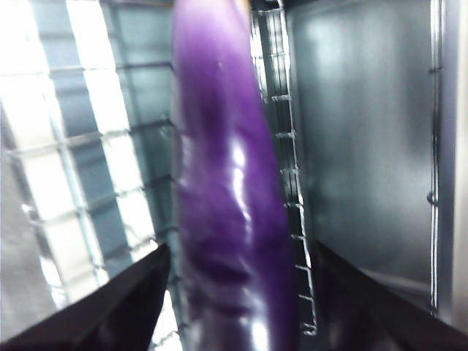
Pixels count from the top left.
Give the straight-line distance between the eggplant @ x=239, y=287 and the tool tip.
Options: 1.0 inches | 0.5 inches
0.5 inches
